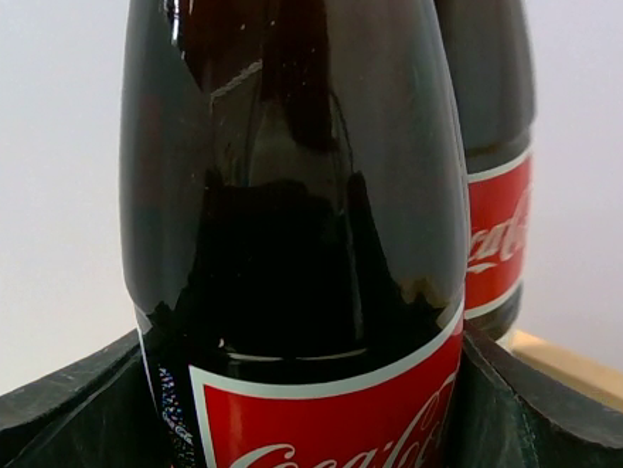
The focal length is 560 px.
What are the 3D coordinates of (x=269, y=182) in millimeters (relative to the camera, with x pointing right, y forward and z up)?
(-5, 71, 6)

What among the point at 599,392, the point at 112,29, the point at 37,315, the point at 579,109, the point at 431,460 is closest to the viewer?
the point at 431,460

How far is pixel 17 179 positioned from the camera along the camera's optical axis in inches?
14.17

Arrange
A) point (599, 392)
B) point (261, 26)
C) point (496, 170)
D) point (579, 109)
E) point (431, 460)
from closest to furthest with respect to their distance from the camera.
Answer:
1. point (261, 26)
2. point (431, 460)
3. point (496, 170)
4. point (599, 392)
5. point (579, 109)

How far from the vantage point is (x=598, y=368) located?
23.0 cm

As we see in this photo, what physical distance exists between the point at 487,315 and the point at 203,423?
110 mm

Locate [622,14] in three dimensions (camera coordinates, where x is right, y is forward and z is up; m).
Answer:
(0.193, 0.340, 0.136)

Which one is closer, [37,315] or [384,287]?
[384,287]

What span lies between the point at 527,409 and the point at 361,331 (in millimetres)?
27

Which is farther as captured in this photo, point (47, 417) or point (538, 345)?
point (538, 345)

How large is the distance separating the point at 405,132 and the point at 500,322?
0.120 m

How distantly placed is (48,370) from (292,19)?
44.3cm

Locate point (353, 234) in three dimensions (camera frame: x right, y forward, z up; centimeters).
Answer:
(0.6, 7.5, 0.0)

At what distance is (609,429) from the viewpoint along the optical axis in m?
0.069

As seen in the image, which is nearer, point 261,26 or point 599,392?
point 261,26

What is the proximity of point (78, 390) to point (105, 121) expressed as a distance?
28.6cm

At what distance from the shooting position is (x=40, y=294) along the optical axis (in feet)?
1.319

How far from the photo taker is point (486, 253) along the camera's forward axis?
0.158 m

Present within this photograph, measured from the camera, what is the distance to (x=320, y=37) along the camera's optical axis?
6.7cm

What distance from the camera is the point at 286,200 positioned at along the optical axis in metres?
0.072

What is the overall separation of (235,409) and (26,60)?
12.48 inches

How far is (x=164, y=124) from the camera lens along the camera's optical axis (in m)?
0.073

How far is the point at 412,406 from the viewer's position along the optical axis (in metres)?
0.092
